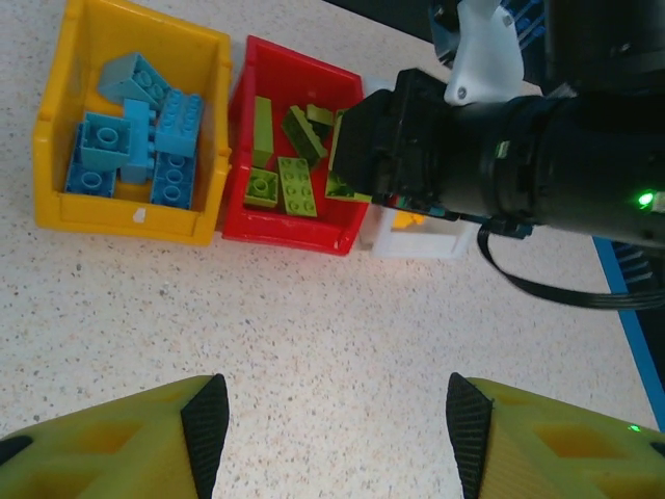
fingers to the yellow bin at 62,207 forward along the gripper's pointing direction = 7.4 inches
left/right shift for the yellow bin at 62,207 = 7.5 inches to the left
